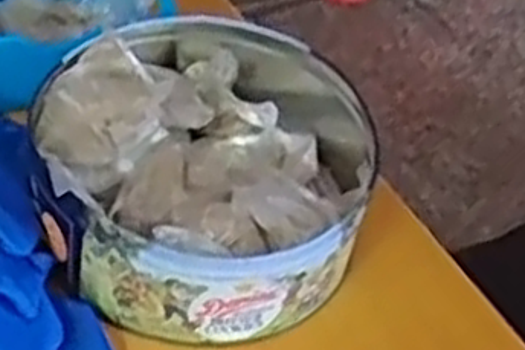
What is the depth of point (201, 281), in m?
0.578
